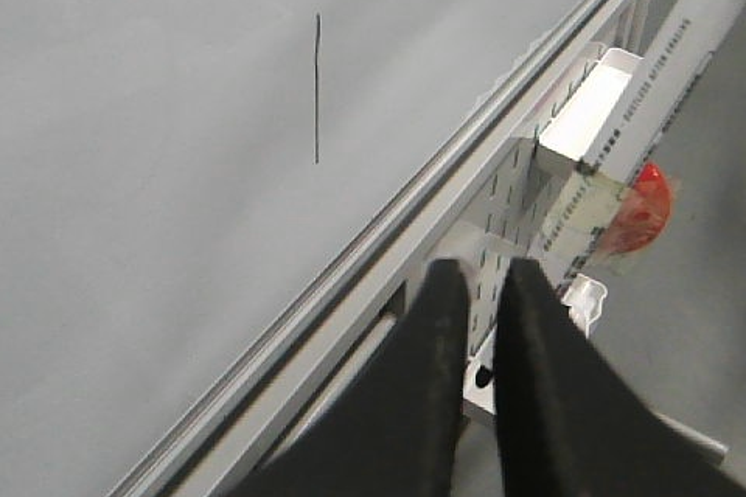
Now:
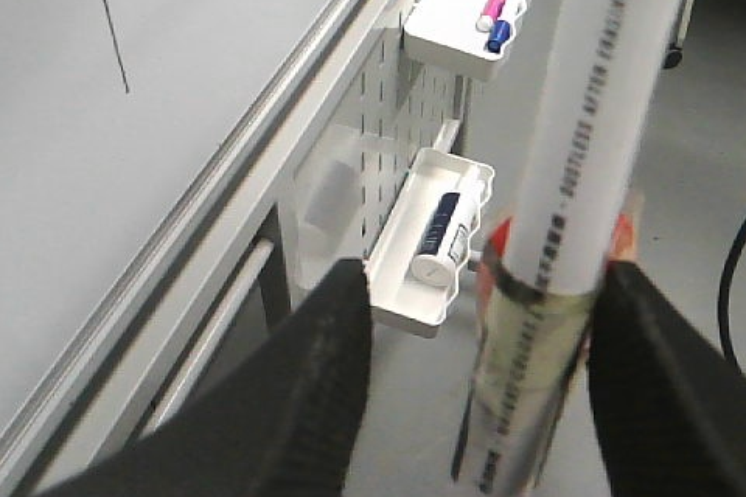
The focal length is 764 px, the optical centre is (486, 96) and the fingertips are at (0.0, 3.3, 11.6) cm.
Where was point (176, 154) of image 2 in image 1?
[338, 221]
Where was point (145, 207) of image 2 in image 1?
[305, 264]
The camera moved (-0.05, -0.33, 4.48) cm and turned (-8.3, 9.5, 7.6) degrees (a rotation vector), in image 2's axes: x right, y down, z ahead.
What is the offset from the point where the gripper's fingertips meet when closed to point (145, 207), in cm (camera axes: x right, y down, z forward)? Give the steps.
In image 1: (305, 264)
Lens distortion: small
Corrected for the turn = (305, 264) rotated by (8.3, -9.5, -7.6) degrees = (189, 188)
Disparity in x = 189 − 145 = 44 px
Pixels from centre = 189 − 486 = -297 px
Depth = (focal length × move right − pixels from centre × move ahead) ÷ disparity = (764 × (-0.05) − (-297) × 4.48) ÷ 44 = (-38.2 − (-1330.56)) ÷ 44 = 1292.36 ÷ 44 = 29.4 cm
Right of the camera ≈ -12.9 cm
Down from the camera ≈ 4.2 cm
From the fingertips = (right, down, depth) − fingertips = (-12.9, 4.2, 29.4) − (0.0, 3.3, 11.6) = (-12.9, 0.9, 17.8) cm
Would closing now pinch that exact spot? no
